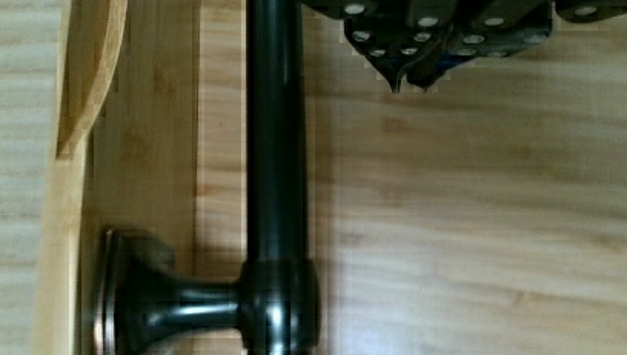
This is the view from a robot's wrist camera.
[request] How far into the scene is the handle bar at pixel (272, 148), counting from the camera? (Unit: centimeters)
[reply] approx. 16.7 cm
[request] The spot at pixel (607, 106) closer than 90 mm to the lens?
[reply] no
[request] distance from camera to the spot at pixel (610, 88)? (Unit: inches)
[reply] approx. 8.5 in
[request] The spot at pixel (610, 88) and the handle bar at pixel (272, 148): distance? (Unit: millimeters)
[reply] approx. 161 mm
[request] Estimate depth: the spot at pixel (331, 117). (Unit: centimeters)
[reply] approx. 22.9 cm
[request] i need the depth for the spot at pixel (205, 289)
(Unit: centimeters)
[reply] approx. 15.5 cm
